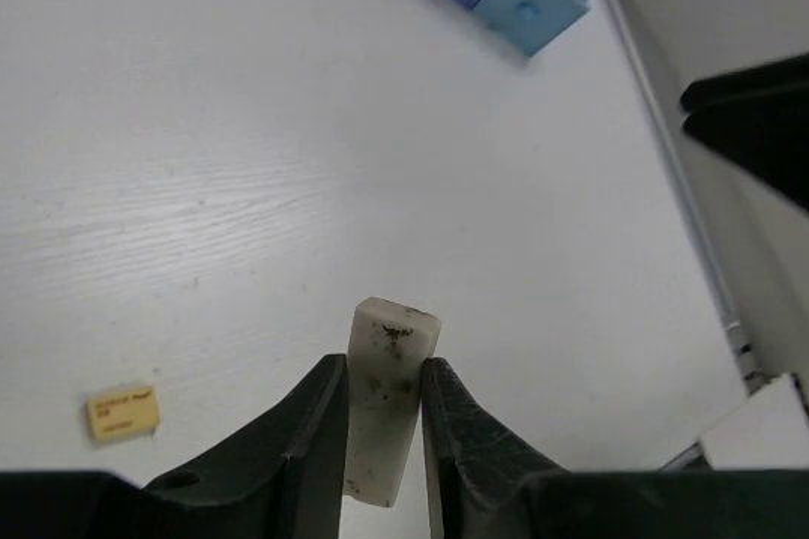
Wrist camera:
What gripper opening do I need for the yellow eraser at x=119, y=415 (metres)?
About 0.023 metres
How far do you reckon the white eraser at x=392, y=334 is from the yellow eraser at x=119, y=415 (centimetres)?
About 22.1 centimetres
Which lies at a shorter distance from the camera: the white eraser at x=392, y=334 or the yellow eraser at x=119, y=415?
The white eraser
